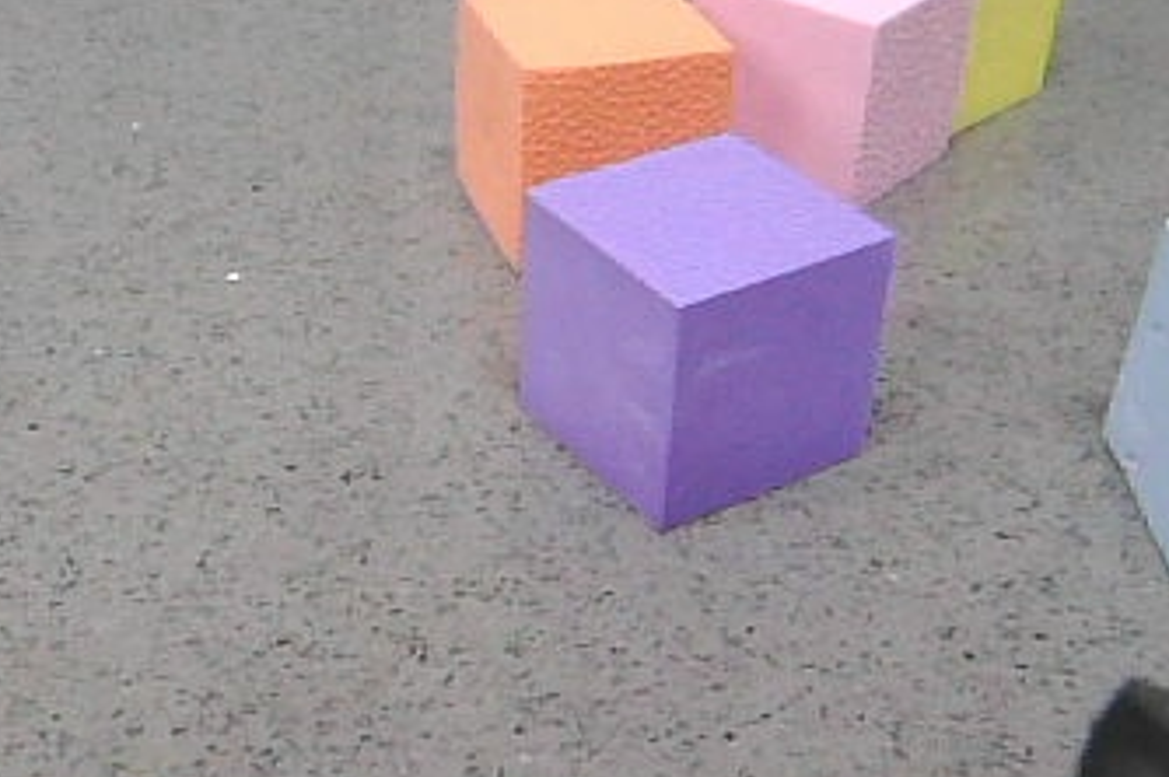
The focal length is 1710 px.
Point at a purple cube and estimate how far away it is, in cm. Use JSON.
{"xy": [701, 299], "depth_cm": 35.1}
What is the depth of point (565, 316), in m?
0.390
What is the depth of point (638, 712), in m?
0.339
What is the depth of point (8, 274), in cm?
47.3
